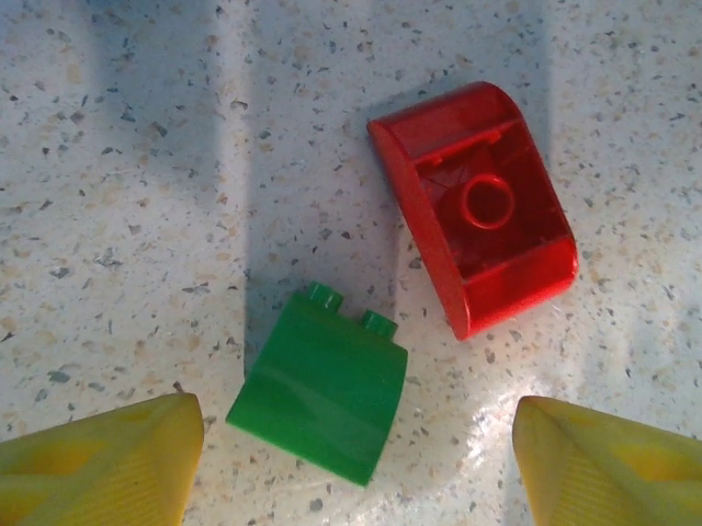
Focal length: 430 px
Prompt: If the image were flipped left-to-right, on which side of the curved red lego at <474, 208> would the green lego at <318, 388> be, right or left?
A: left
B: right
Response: B: right

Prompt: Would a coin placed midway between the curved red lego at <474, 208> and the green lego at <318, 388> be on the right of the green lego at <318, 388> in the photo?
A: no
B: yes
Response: B: yes

